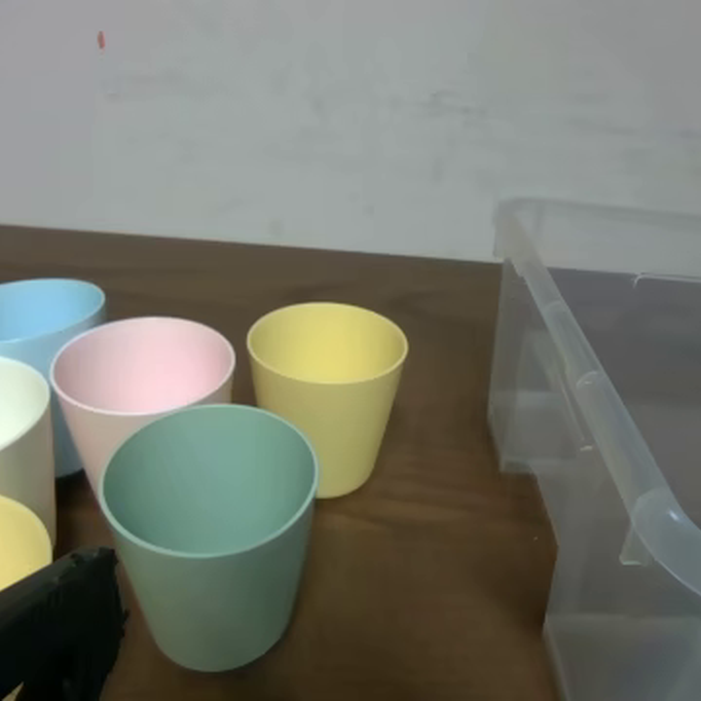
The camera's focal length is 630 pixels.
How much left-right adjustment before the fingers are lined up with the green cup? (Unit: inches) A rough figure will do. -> left: 3
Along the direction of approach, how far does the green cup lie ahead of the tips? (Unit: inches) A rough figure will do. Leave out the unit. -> 6
